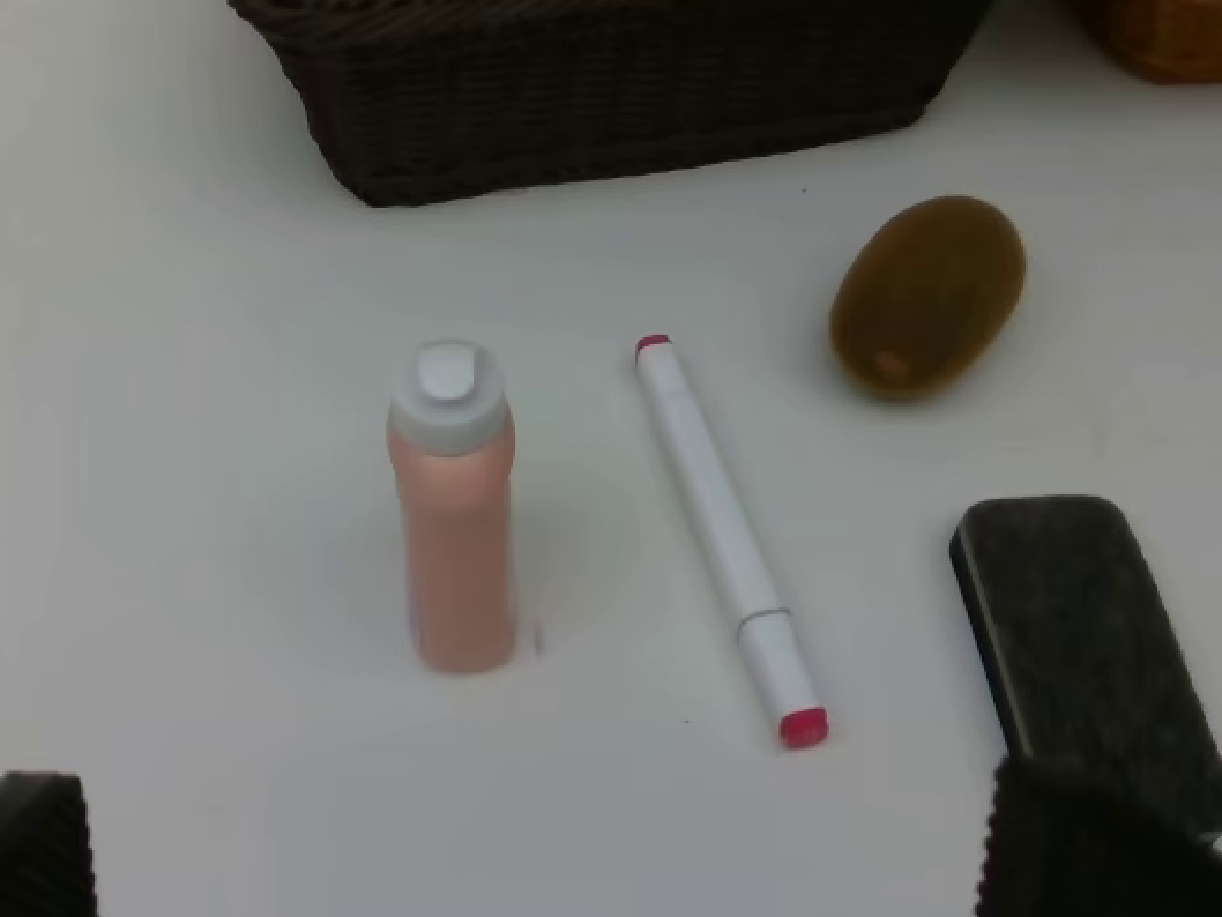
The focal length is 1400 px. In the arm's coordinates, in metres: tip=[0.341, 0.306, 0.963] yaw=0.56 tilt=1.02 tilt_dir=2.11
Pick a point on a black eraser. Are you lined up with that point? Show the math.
Black eraser: pixel (1084, 647)
Spot straight below the gripper: below the picture
Offset right in the picture ~ 0.177 m
Offset up in the picture ~ 0.147 m
Picture right, in the arm's axes = (cos(yaw), sin(yaw)) = (cos(0.56), sin(0.56)) = (0.847, 0.531)
Picture up, in the arm's axes = (-sin(yaw), cos(yaw)) = (-0.531, 0.847)
Move = offset right * picture right + offset up * picture up = 0.177 * (0.847, 0.531) + 0.147 * (-0.531, 0.847) = (0.072, 0.218) m
Target = tip + move = (0.341, 0.306) + (0.072, 0.218) = (0.413, 0.524) m
Length of the move = sqrt(0.072**2 + 0.218**2) = 0.230 m
Lined up (within 0.02 m)? 0.230 >= 0.02, so no
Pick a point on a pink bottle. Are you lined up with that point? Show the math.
Pink bottle: pixel (456, 516)
Spot straight below the gripper: below the picture
Offset right in the picture ~ -0.007 m
Offset up in the picture ~ 0.155 m
Picture right, in the arm's axes = (cos(yaw), sin(yaw)) = (cos(0.56), sin(0.56)) = (0.847, 0.531)
Picture up, in the arm's axes = (-sin(yaw), cos(yaw)) = (-0.531, 0.847)
Move = offset right * picture right + offset up * picture up = -0.007 * (0.847, 0.531) + 0.155 * (-0.531, 0.847) = (-0.088, 0.128) m
Target = tip + move = (0.341, 0.306) + (-0.088, 0.128) = (0.253, 0.434) m
Length of the move = sqrt((-0.088)**2 + 0.128**2) = 0.155 m
Lined up (within 0.02 m)? 0.155 >= 0.02, so no
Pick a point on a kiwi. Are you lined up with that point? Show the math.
Kiwi: pixel (929, 294)
Spot straight below the gripper: below the picture
Offset right in the picture ~ 0.149 m
Offset up in the picture ~ 0.266 m
Picture right, in the arm's axes = (cos(yaw), sin(yaw)) = (cos(0.56), sin(0.56)) = (0.847, 0.531)
Picture up, in the arm's axes = (-sin(yaw), cos(yaw)) = (-0.531, 0.847)
Move = offset right * picture right + offset up * picture up = 0.149 * (0.847, 0.531) + 0.266 * (-0.531, 0.847) = (-0.015, 0.304) m
Target = tip + move = (0.341, 0.306) + (-0.015, 0.304) = (0.326, 0.610) m
Length of the move = sqrt((-0.015)**2 + 0.304**2) = 0.304 m
Lined up (within 0.02 m)? 0.304 >= 0.02, so no
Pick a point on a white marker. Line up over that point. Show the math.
White marker: pixel (728, 530)
Spot straight below the gripper: below the picture
Offset right in the picture ~ 0.081 m
Offset up in the picture ~ 0.193 m
Picture right, in the arm's axes = (cos(yaw), sin(yaw)) = (cos(0.56), sin(0.56)) = (0.847, 0.531)
Picture up, in the arm's axes = (-sin(yaw), cos(yaw)) = (-0.531, 0.847)
Move = offset right * picture right + offset up * picture up = 0.081 * (0.847, 0.531) + 0.193 * (-0.531, 0.847) = (-0.034, 0.206) m
Target = tip + move = (0.341, 0.306) + (-0.034, 0.206) = (0.307, 0.512) m
Length of the move = sqrt((-0.034)**2 + 0.206**2) = 0.209 m
Lined up before moving (within 0.02 m)? 0.209 >= 0.02, so no
